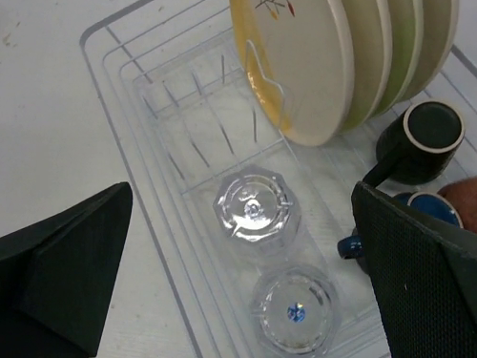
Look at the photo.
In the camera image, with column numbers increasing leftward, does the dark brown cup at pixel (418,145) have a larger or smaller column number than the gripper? smaller
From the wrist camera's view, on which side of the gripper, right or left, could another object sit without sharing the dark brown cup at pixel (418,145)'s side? left
